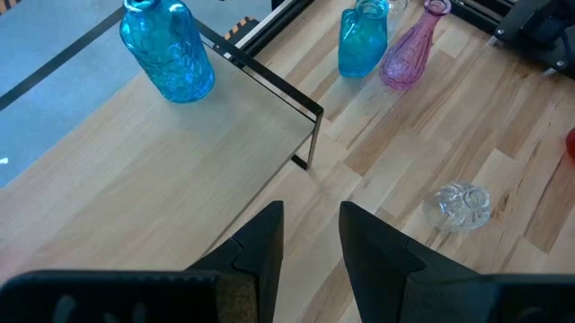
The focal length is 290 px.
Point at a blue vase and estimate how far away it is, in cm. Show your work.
Position in the image: (158, 30)
Endpoints: (137, 59), (199, 36)
Size in pixels = sqrt((199 - 137)^2 + (59 - 36)^2) = 66 px
Real size: about 5.8 cm
Distance from the camera = focal length * real size / size in pixels = 290 * 5.8 / 66 = 25.5 cm
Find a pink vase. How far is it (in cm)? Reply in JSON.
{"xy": [402, 67], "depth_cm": 45.9}
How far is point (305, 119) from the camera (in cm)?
30.9
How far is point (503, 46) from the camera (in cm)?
52.5
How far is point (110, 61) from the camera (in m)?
1.502
